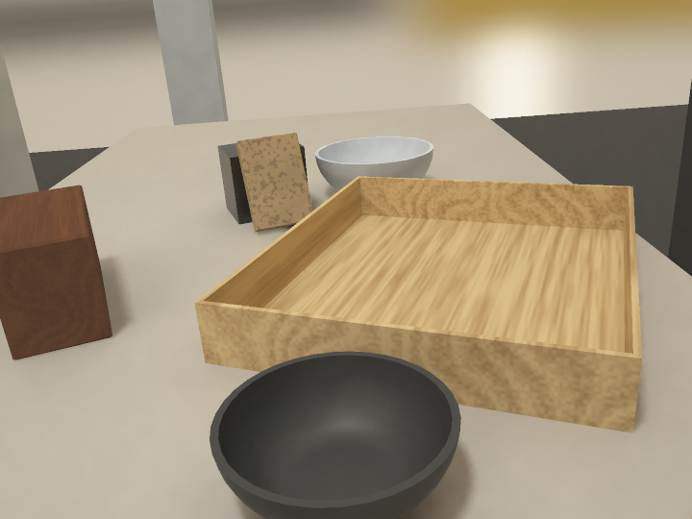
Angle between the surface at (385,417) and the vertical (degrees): 44
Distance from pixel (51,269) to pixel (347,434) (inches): 7.1
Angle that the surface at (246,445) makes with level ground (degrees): 57
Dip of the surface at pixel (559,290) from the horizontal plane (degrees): 0
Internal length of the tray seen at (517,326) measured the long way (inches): 8.7
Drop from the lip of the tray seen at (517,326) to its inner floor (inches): 1.2
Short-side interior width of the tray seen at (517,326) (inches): 7.5
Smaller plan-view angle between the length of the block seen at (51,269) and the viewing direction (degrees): 21
